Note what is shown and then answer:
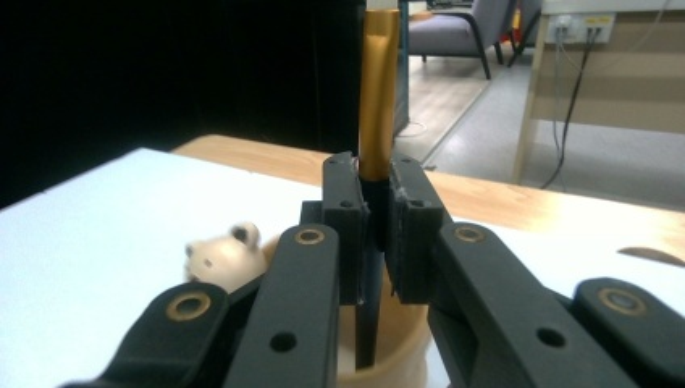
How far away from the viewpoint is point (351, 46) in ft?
4.235

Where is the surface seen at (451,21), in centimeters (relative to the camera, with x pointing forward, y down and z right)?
(285.5, -140.3, 89.5)

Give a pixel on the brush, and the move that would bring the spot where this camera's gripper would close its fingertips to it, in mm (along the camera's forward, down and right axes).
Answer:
(377,97), offset (-18, -32, 1)

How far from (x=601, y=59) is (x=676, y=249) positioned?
1.118 m

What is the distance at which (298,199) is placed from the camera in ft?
1.071

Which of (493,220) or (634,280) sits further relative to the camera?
(493,220)

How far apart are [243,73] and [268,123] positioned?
0.214 meters

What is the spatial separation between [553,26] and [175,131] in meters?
1.300

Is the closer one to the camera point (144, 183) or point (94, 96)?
point (144, 183)

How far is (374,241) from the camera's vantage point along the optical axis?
103 millimetres

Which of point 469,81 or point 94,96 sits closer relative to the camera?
point 94,96

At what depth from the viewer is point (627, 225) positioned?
278 millimetres

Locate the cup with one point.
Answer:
(386, 356)

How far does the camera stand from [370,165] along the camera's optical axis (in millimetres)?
102

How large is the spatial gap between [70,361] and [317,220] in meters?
0.208

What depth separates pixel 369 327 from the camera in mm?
113

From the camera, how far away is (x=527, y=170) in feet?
5.302

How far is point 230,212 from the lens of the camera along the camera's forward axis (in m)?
0.318

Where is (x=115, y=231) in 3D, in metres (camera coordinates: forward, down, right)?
(0.308, 0.034, -0.200)
